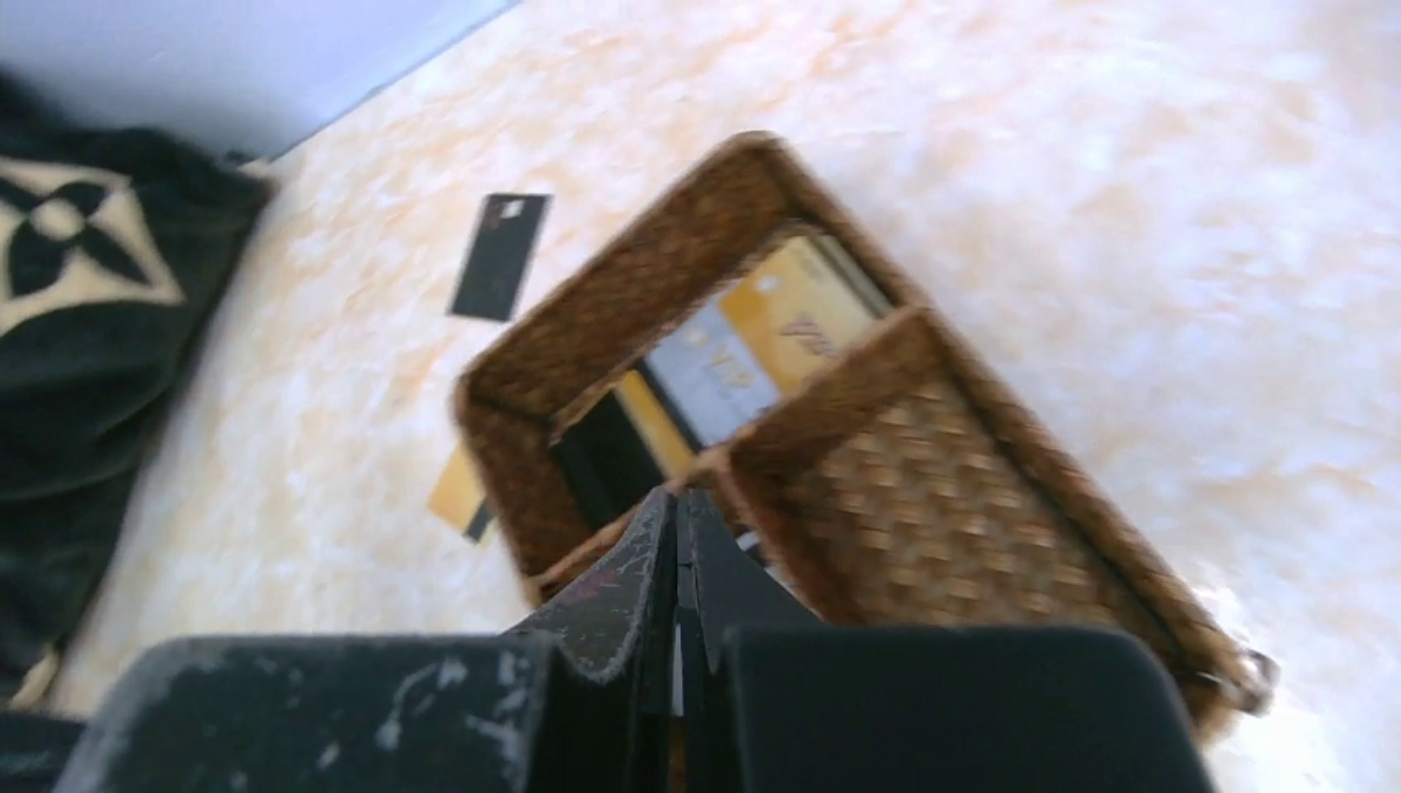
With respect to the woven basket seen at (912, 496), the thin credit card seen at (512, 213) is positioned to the left in the frame.
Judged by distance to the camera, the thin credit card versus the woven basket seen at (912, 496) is farther.
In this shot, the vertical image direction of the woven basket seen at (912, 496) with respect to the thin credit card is down.
